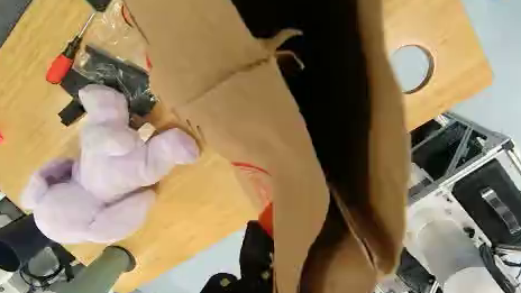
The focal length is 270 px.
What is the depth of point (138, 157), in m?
0.49
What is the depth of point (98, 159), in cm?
46.2
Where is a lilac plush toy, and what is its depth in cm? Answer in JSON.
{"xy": [107, 168], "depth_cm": 47.0}
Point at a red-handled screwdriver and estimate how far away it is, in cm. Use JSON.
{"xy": [60, 66], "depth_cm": 50.0}
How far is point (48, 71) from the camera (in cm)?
50.4
